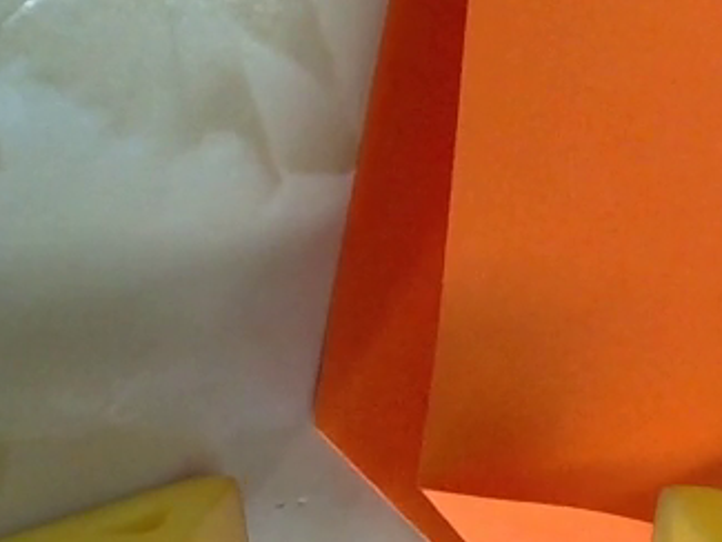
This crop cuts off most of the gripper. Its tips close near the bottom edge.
left-right and up-down from the gripper axis to the sheet at pixel x=636, y=112: right 22 mm, up 37 mm
